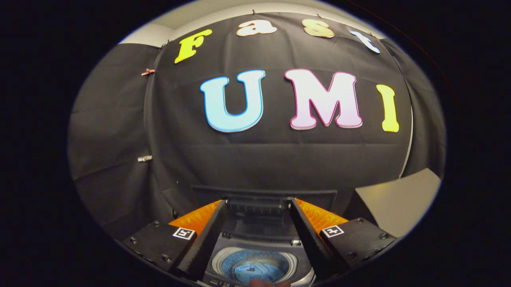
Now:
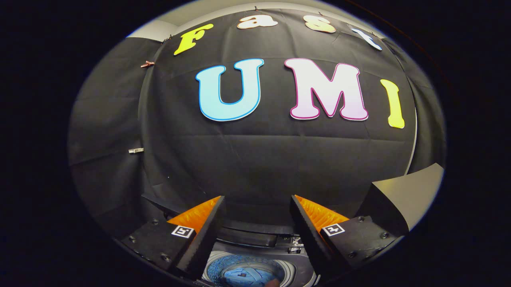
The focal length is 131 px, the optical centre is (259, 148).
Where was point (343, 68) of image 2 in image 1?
[340, 77]
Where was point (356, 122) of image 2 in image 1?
[351, 129]
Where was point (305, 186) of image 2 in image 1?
[305, 189]
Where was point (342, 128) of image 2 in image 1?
[338, 135]
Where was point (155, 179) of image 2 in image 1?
[164, 184]
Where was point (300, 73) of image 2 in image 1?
[299, 85]
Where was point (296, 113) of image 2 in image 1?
[295, 123]
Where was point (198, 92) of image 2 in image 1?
[203, 103]
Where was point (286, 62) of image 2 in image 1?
[286, 73]
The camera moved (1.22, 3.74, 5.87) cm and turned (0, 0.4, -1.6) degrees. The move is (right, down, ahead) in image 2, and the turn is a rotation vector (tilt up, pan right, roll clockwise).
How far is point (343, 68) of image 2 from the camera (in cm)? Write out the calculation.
Same point in image 1: (340, 77)
Lens distortion: too large to triangulate
Depth ≈ 37.7 cm
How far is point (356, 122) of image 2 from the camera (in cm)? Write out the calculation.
Same point in image 1: (351, 129)
Lens distortion: too large to triangulate
Depth ≈ 42.6 cm
